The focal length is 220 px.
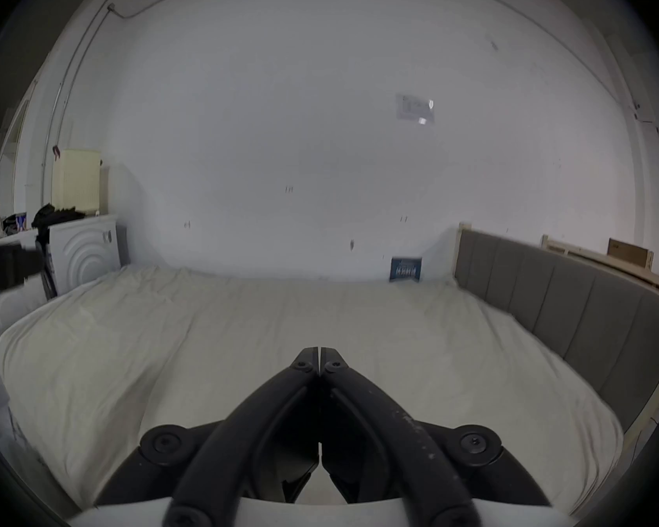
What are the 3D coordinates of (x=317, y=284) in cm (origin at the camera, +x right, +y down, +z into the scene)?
(-5.5, 10.1, 105.5)

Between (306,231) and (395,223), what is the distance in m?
0.478

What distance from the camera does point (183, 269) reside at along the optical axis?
1.102 m

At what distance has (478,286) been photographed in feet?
2.798

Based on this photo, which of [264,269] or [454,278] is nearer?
[454,278]

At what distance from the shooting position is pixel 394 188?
110.3cm

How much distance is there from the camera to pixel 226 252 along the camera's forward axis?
120.0cm

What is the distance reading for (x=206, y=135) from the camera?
1028mm

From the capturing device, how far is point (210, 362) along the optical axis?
45.9cm

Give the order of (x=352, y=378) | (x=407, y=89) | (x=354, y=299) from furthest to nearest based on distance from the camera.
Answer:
(x=407, y=89) → (x=354, y=299) → (x=352, y=378)

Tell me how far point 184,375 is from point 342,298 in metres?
0.644

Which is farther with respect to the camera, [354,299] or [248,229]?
[248,229]

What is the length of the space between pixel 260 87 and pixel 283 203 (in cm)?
71.4

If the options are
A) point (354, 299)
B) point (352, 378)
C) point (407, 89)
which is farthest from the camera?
point (407, 89)

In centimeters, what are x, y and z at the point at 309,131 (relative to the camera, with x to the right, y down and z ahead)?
(-10.1, -69.2, 103.2)

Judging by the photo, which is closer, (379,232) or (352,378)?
(352,378)

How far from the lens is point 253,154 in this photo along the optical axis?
1.063m

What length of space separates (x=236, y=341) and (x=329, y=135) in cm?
104.0

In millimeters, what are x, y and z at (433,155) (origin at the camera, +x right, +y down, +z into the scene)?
(581, -587, 1049)

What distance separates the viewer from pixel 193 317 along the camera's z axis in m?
0.644

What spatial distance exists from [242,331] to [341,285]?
0.553 metres

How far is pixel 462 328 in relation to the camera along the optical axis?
0.632 meters

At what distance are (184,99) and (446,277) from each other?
196.0cm
